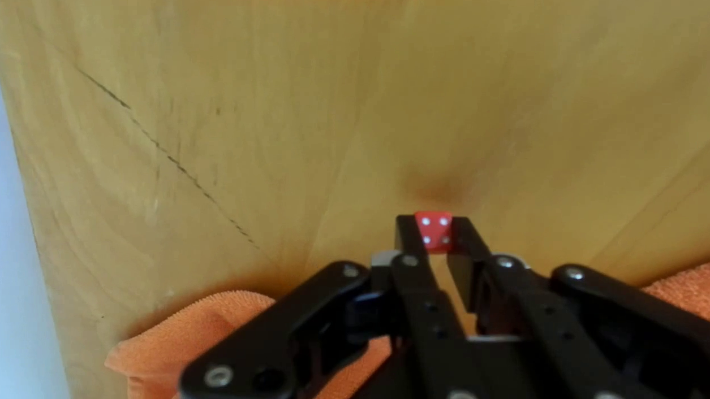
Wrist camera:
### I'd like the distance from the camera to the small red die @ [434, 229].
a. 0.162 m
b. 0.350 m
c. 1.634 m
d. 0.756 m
a. 0.162 m

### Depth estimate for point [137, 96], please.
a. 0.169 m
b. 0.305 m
a. 0.169 m

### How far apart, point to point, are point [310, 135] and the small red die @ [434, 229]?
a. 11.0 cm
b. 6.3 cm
b. 6.3 cm

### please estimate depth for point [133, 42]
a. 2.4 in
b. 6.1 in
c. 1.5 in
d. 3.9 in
b. 6.1 in

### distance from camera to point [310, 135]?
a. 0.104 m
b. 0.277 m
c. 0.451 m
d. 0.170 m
d. 0.170 m

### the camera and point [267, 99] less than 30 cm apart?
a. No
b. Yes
b. Yes

